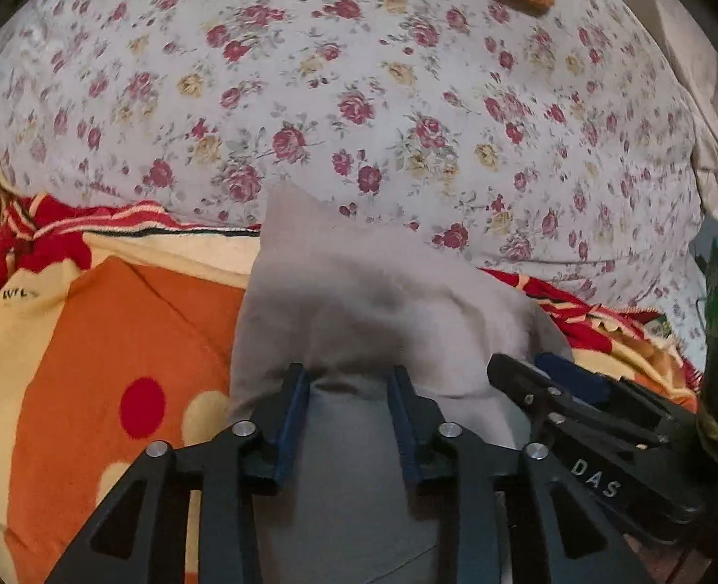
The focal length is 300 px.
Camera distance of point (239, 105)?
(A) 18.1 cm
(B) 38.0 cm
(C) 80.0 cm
A
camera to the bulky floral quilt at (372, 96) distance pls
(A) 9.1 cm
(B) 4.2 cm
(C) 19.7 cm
C
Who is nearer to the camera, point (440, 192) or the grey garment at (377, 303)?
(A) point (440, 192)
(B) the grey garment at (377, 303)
B
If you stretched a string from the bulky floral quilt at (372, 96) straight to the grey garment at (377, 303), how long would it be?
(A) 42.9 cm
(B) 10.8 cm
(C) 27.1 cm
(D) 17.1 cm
D
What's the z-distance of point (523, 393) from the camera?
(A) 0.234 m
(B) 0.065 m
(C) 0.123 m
C
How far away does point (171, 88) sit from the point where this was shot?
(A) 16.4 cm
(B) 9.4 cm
A
